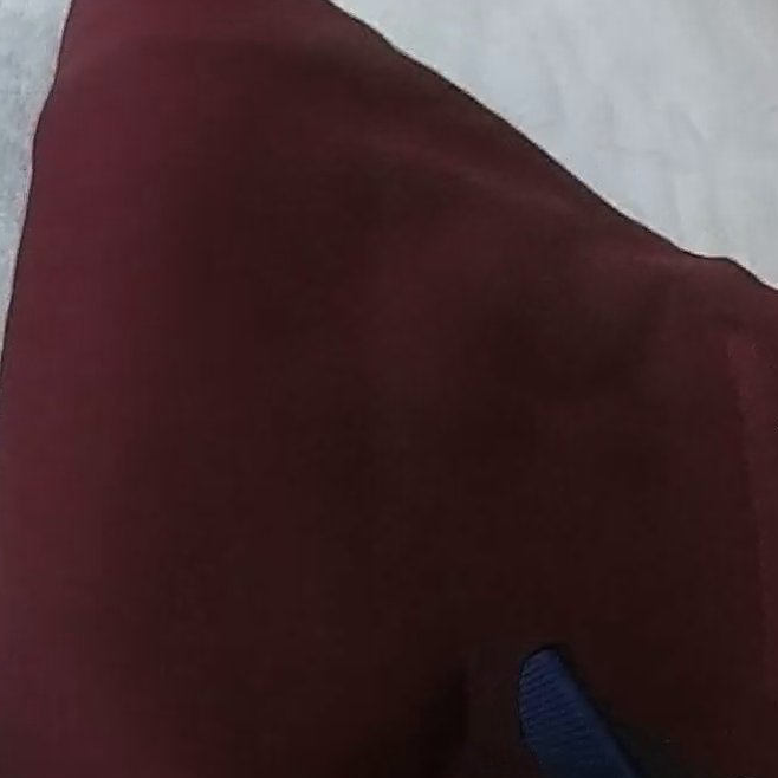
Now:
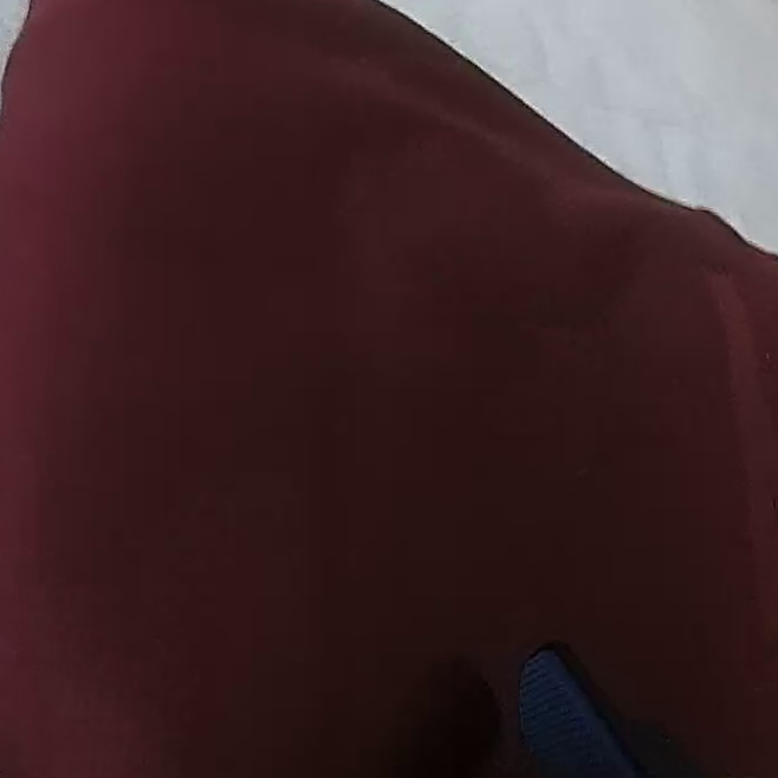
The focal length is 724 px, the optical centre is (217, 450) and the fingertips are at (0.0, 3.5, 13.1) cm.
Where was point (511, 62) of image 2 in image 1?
[528, 107]
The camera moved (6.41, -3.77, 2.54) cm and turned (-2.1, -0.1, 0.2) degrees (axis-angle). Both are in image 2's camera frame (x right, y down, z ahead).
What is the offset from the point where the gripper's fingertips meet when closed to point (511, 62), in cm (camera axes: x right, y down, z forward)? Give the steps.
Match in image 1: (528, 107)
Lens distortion: too large to triangulate
Depth by eye: about 25.3 cm
Right of the camera: about 12.3 cm
Down from the camera: about -16.3 cm
Offset = (right, down, depth) - fingertips = (12.3, -16.3, 25.3) - (0.0, 3.5, 13.1) = (12.3, -19.8, 12.2) cm
Between the fingers? no
